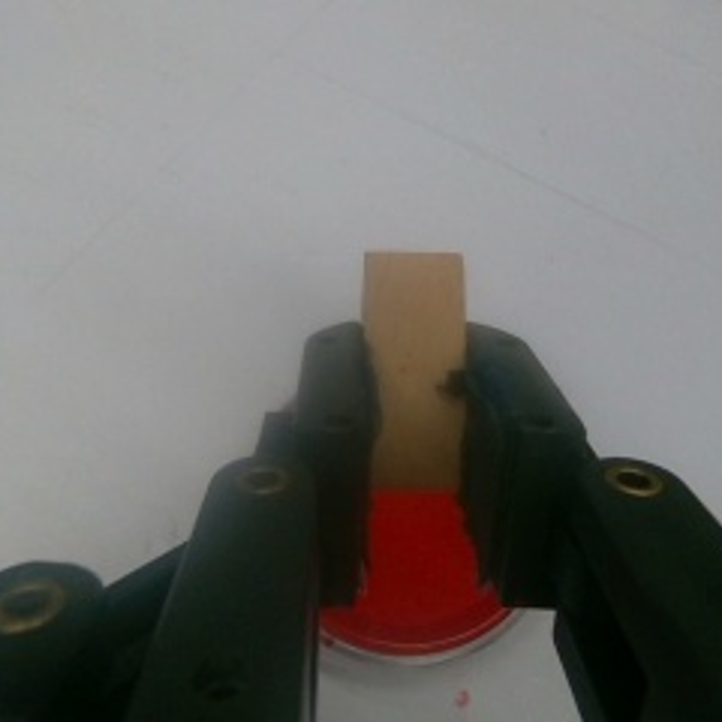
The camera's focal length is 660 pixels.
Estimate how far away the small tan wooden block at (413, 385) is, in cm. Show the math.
Real span ~ 3.4 cm
Edges: (413, 254), (413, 485)
Span in pixels = 485 - 254 = 231 px
Depth = focal length * real span / span in pixels = 660 * 3.4 / 231 = 9.7 cm
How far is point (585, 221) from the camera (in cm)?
23.5
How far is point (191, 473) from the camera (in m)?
0.181
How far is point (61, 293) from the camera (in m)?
0.201
